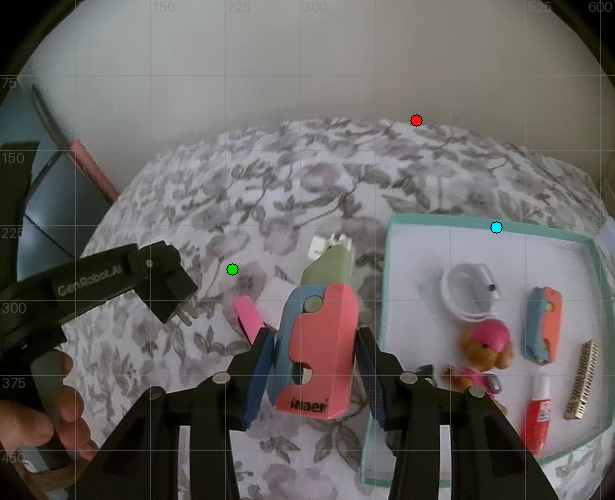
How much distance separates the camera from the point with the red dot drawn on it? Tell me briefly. It's about 0.36 m away.
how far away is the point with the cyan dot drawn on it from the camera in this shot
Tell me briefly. Roughly 0.19 m.
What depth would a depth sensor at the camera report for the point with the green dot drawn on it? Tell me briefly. Around 0.27 m.
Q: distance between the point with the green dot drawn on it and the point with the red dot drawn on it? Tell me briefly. 0.43 m
